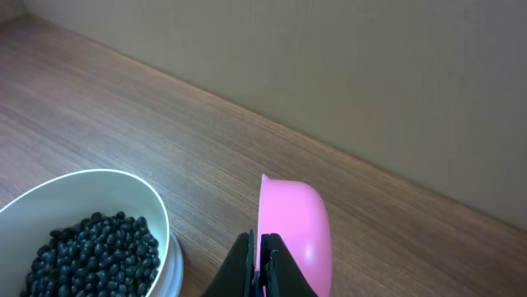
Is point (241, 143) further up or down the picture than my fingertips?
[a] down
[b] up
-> [b] up
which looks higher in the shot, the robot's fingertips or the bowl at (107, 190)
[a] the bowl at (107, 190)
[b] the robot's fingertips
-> [a] the bowl at (107, 190)
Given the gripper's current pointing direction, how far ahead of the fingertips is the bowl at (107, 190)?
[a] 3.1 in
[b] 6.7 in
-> [b] 6.7 in
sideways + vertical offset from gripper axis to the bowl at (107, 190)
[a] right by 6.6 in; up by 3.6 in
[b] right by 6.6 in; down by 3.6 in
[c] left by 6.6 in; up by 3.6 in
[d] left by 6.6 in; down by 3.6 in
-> [d] left by 6.6 in; down by 3.6 in
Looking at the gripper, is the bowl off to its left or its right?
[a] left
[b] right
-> [a] left
